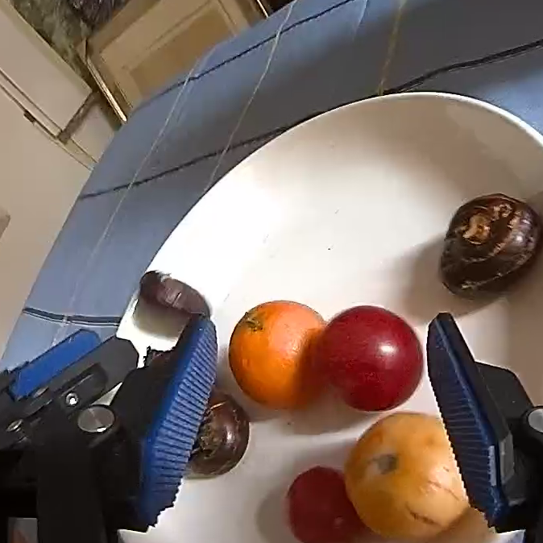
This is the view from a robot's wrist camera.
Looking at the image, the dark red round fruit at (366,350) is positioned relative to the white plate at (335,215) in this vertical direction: down.
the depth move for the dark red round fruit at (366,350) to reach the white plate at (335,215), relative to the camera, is farther
